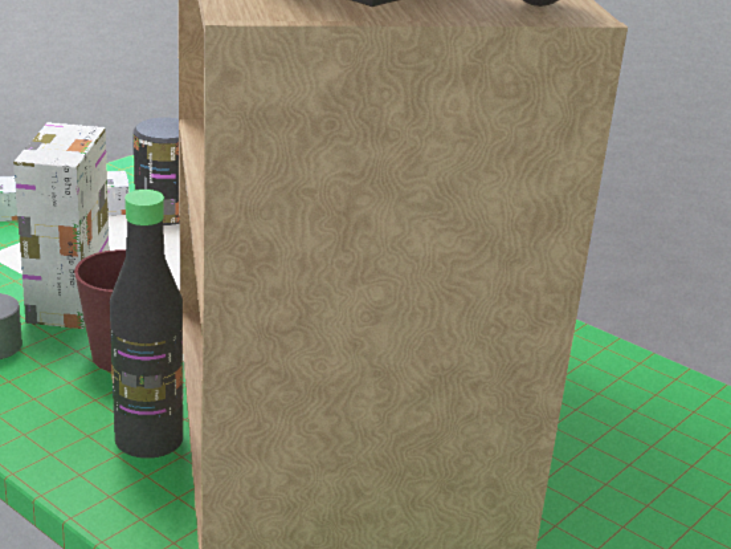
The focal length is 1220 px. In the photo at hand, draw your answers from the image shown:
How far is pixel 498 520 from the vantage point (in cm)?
90.9

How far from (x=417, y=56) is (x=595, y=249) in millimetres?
2222

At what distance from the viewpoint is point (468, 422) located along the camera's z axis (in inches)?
33.88

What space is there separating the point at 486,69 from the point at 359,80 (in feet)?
0.253

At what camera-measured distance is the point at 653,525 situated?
39.59 inches

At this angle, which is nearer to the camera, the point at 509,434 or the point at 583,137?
the point at 583,137

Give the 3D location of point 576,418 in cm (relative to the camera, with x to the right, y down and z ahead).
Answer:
(19.4, 13.2, 113.5)

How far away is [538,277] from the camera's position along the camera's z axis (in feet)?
2.669

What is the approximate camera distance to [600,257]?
2.853m

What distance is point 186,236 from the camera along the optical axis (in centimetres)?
119.4

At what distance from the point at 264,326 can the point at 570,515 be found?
356 millimetres

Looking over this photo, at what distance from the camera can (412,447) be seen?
2.831 feet

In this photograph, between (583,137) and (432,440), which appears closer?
(583,137)

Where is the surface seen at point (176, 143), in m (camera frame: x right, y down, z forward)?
(-0.215, -0.149, 1.382)

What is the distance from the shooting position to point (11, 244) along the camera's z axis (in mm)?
1360

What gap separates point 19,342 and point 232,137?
52.5cm
